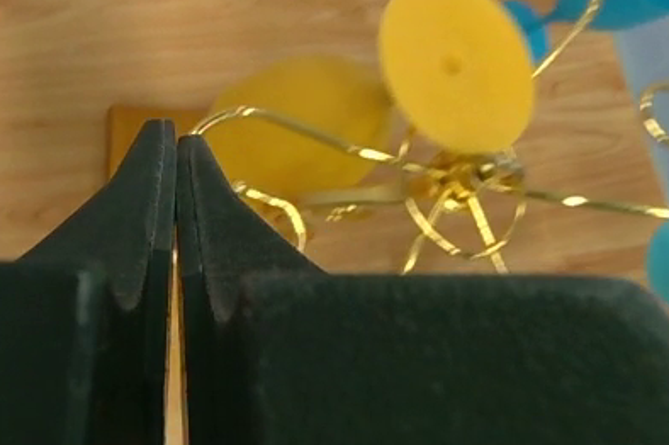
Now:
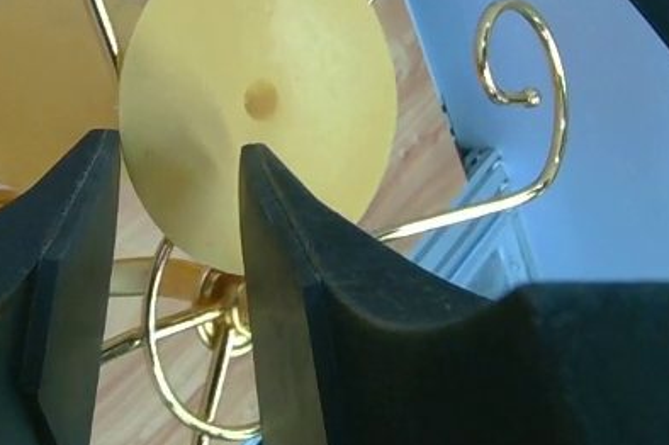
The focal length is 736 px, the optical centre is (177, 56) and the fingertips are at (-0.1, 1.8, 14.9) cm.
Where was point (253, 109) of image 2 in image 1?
[446, 69]
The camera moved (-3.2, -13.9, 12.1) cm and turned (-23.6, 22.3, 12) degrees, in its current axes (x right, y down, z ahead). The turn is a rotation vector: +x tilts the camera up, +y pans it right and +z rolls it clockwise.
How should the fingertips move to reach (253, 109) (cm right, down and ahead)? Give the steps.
Same point in image 1: (446, 69)
Lens distortion: small
Without the rotation = (446, 69) rotated by (23.6, -22.3, -12) degrees = (120, -272)
Shift in y = -272 − 109 = -381 px
Pixels from centre = -272 − 56 = -328 px
Depth = (focal length × move down − pixels from centre × move ahead) ÷ shift = (736 × (-13.9) − (-328) × 12.1) ÷ (-381) = (-10230.4 − (-3968.8)) ÷ (-381) = -6261.6 ÷ (-381) = 16.4 cm
Right of the camera = (x − centre x) × depth ÷ focal length = (253 − 177) × 16.4 ÷ 736 = 1.7 cm
Down from the camera = (y − centre y) × depth ÷ focal length = (109 − 56) × 16.4 ÷ 736 = 1.2 cm
Offset = (right, down, depth) − fingertips = (1.7, 1.2, 16.4) − (-0.1, 1.8, 14.9) = (1.8, -0.6, 1.5) cm
Between the fingers? maybe
